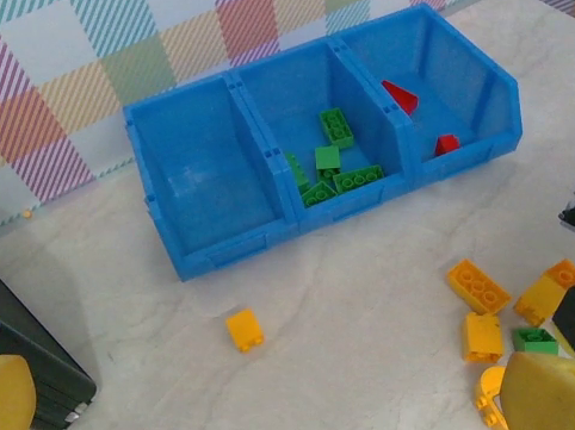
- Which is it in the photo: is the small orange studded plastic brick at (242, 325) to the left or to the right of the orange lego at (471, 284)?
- left
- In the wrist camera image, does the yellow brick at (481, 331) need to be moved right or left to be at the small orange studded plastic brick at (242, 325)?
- left
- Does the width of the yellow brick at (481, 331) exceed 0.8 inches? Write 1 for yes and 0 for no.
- 1
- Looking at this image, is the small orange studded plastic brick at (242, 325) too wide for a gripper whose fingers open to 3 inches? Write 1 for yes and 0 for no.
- 0
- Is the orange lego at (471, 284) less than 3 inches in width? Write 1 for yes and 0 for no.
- 1
